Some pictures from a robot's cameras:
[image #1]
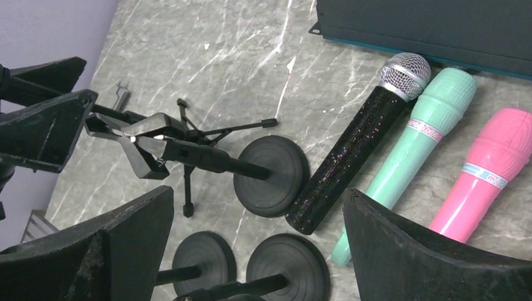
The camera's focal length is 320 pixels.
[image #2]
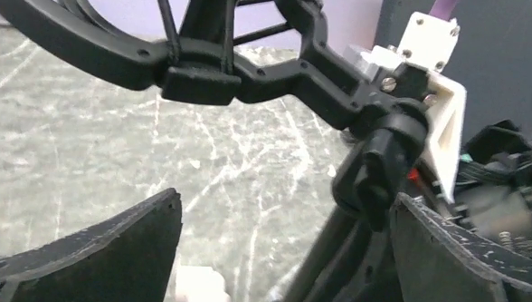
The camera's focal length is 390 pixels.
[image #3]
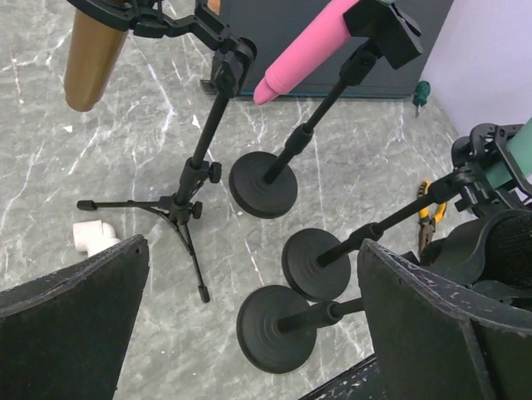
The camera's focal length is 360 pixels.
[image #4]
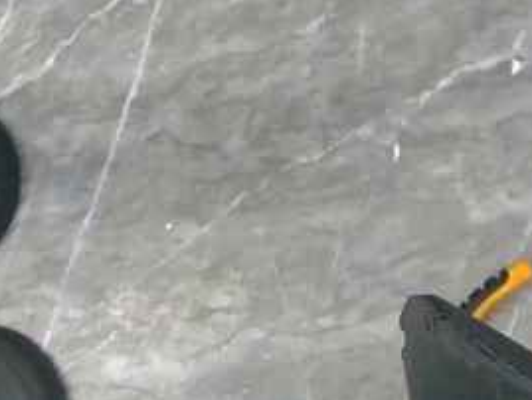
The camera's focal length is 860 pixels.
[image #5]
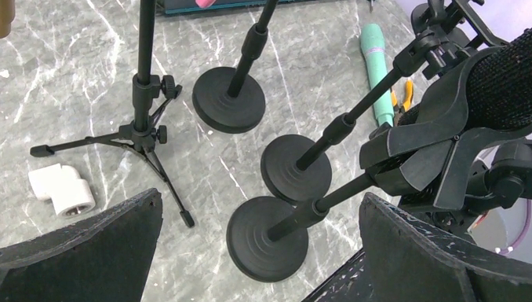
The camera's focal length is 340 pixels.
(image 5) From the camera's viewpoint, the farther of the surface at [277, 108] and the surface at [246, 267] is the surface at [277, 108].
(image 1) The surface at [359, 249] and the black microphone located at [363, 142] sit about 24.2 cm from each other.
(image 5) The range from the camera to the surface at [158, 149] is 44.7 cm.
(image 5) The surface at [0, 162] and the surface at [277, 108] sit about 36.2 cm from each other.
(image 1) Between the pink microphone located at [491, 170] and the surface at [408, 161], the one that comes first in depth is the pink microphone located at [491, 170].
